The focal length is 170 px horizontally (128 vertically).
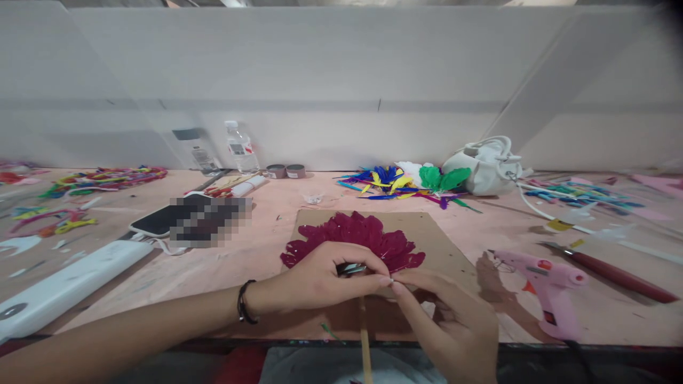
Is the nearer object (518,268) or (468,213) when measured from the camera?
(518,268)

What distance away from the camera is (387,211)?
1.404ft

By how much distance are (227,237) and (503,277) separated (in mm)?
518

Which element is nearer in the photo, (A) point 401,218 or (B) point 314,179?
(A) point 401,218

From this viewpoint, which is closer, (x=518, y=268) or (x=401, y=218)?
(x=518, y=268)

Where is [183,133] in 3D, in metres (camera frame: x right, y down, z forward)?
(-0.438, -0.230, 0.490)

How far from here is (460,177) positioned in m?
0.483

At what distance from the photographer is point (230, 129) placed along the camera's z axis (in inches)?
19.47

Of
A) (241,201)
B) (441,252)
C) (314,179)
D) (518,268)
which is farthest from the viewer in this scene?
(314,179)

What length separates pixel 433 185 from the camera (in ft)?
1.648

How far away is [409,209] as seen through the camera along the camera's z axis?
0.439m

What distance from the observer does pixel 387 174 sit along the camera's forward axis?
581 millimetres

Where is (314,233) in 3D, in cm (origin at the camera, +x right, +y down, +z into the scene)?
(-4.2, 10.6, 34.4)

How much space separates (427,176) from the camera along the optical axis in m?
0.530

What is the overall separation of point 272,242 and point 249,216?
0.125 m

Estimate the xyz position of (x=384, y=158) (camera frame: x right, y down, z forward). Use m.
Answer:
(0.179, -0.175, 0.626)

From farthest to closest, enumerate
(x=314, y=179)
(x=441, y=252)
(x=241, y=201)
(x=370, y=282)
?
(x=314, y=179), (x=241, y=201), (x=441, y=252), (x=370, y=282)

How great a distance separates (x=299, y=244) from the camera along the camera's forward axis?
1.069ft

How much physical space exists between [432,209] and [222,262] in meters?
0.478

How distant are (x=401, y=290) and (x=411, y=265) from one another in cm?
13.4

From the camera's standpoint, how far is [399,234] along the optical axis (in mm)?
350

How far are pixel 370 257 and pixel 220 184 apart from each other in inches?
22.28

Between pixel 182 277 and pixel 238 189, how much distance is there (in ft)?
0.995
